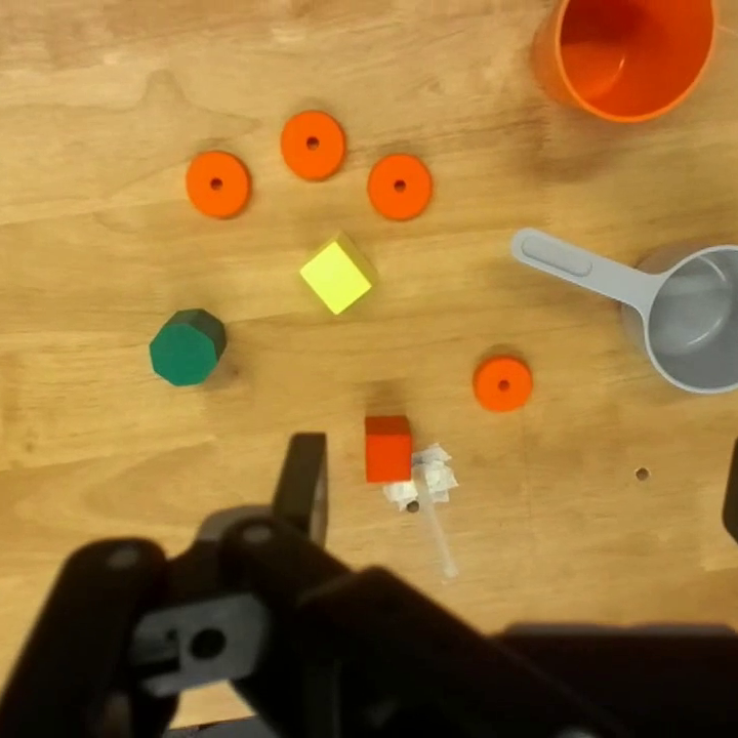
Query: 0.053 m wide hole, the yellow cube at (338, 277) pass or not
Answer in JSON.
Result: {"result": true}
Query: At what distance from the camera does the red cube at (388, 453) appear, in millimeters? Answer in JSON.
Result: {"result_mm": 462}
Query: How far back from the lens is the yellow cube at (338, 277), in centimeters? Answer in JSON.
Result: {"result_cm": 43.4}
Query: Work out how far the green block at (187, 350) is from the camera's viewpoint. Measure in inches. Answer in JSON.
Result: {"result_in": 17.0}
